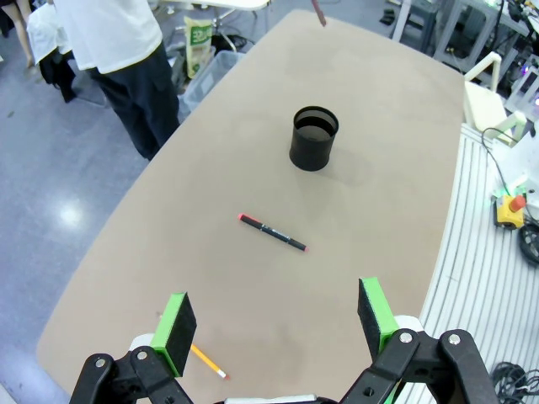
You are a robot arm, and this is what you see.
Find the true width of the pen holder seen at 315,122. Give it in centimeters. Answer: 7.4 centimeters
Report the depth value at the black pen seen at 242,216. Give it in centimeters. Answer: 54.8 centimeters
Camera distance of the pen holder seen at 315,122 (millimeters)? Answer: 565 millimeters
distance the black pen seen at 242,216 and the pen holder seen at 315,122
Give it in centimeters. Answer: 22.6 centimeters
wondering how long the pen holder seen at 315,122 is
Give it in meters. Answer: 0.123 meters
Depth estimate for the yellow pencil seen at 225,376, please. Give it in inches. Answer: 17.0 inches
